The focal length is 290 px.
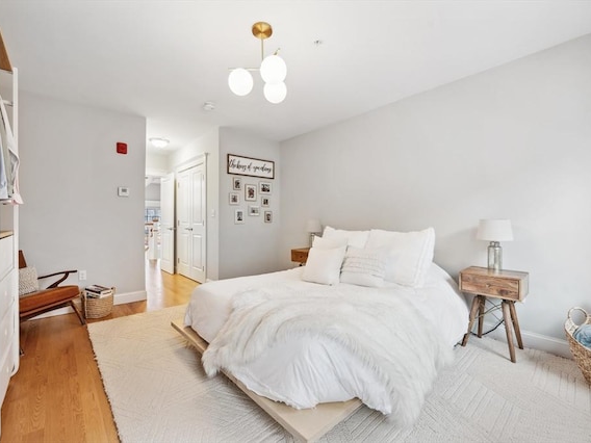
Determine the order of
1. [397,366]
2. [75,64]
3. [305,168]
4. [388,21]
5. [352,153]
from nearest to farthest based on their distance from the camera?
[397,366] < [388,21] < [75,64] < [352,153] < [305,168]

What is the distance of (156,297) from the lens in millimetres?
3916

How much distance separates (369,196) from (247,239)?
6.73ft

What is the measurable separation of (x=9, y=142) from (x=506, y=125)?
12.2 feet

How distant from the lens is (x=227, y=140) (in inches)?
170

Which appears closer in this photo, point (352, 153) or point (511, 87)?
point (511, 87)

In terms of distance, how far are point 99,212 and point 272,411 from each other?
3.27 meters

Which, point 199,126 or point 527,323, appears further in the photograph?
point 199,126

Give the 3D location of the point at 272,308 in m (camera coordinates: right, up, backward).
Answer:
(-0.15, -0.53, -1.75)

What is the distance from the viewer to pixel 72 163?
3.29 metres

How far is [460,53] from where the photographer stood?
2448mm

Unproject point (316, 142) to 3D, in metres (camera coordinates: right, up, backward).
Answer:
(0.32, 1.20, -4.38)

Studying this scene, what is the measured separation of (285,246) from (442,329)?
3068mm

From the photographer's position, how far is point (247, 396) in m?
1.79

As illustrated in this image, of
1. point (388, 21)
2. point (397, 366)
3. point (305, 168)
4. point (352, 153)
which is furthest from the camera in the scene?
point (305, 168)

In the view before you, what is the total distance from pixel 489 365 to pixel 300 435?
5.71 ft

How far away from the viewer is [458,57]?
2.51 metres

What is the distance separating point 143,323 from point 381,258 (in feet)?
8.12

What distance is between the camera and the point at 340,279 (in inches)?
100

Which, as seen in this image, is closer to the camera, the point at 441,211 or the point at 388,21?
the point at 388,21

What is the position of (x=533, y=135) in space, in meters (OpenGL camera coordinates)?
(2.00, 0.72, -2.49)

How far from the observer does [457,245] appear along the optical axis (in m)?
2.93

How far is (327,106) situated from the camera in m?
3.51
